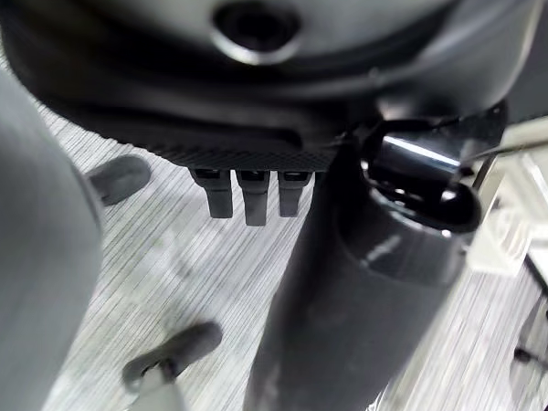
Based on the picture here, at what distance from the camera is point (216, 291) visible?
621 mm

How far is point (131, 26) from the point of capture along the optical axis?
4.6 centimetres

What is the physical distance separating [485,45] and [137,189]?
59.9cm

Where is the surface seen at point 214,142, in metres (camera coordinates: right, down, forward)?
(-0.014, -0.015, 0.067)

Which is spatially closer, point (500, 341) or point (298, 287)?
point (298, 287)

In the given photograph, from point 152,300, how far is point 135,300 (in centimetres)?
3.0

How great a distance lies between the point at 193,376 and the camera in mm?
589

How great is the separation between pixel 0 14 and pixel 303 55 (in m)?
0.052

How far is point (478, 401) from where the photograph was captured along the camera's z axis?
38.58 inches

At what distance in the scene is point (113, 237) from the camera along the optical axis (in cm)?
54.6

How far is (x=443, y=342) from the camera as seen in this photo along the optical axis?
2.977 ft

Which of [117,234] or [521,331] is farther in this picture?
[521,331]

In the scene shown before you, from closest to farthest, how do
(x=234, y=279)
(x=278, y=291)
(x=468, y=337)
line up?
(x=278, y=291) → (x=234, y=279) → (x=468, y=337)

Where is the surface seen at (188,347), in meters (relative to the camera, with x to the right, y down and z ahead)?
(-0.171, 0.285, 0.551)

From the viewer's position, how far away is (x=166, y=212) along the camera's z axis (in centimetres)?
58.8

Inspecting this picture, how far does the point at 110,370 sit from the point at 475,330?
116.5 centimetres

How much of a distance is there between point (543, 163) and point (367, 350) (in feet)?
2.952

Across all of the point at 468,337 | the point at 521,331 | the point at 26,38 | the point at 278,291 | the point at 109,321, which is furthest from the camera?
the point at 521,331

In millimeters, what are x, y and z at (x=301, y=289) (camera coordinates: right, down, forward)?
(7, 20, 66)

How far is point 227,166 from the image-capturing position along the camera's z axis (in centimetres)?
8.9

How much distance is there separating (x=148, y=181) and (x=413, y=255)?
59.8cm

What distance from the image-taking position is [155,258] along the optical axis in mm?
574

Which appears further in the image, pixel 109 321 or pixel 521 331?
pixel 521 331
